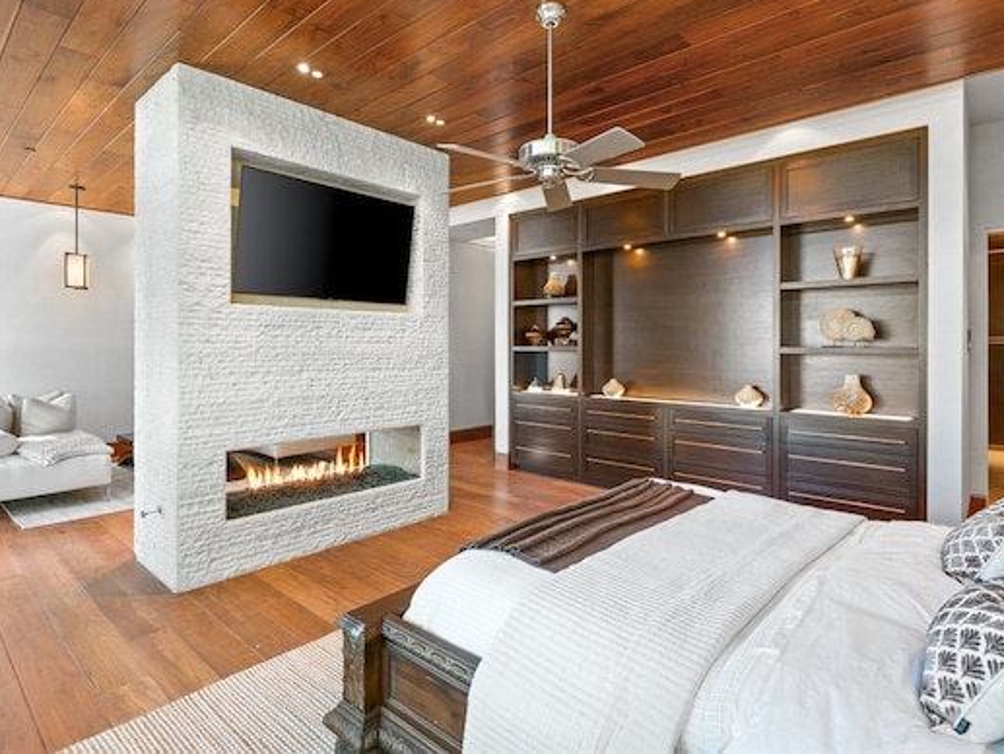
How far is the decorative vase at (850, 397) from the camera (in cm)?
441.8
